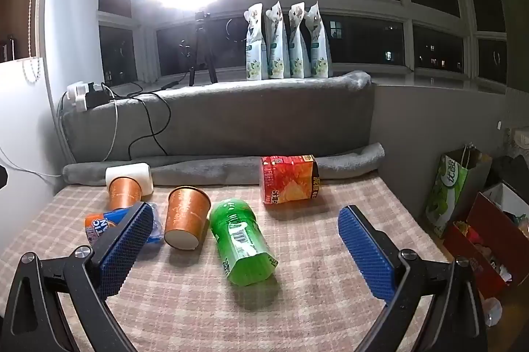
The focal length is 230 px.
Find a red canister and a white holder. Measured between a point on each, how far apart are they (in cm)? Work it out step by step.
Red canister: pixel (288, 179), depth ≈ 35.6 cm
White holder: pixel (133, 171), depth ≈ 42.2 cm
Offset across the image ≈ 29.9 cm
Depth offset = 42.2 - 35.6 = 6.6 cm
Distance = √(offset across the image² + depth offset²) = √(29.9² + 6.6²) = 30.6 cm
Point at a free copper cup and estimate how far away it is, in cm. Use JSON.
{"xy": [185, 219], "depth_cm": 29.6}
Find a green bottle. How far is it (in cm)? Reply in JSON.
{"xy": [242, 245], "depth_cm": 23.5}
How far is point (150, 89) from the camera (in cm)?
111.8
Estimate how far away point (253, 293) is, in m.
0.223
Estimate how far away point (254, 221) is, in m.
0.285
